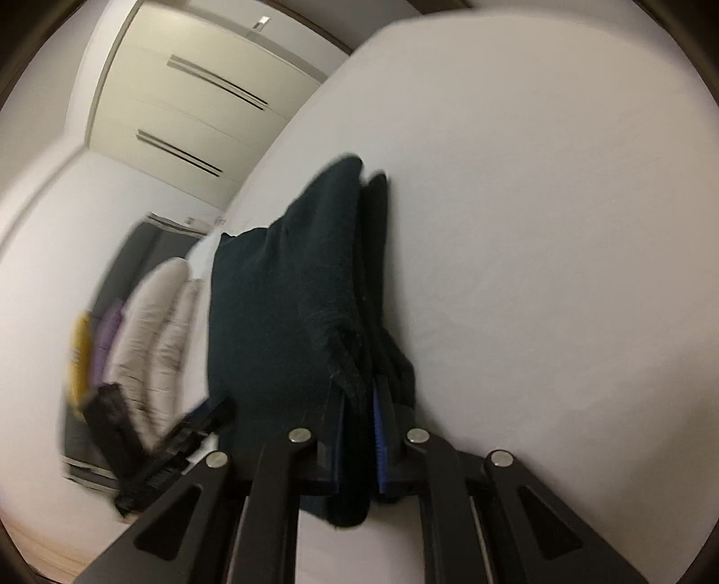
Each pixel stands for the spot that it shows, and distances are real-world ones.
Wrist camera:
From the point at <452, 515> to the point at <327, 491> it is 3.4 centimeters.
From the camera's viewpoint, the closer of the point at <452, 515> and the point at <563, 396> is the point at <452, 515>.
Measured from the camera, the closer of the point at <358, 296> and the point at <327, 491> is the point at <327, 491>.
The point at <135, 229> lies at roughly 155.2 centimeters from the camera.
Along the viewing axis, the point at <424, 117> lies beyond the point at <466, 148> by 4.5 centimeters.
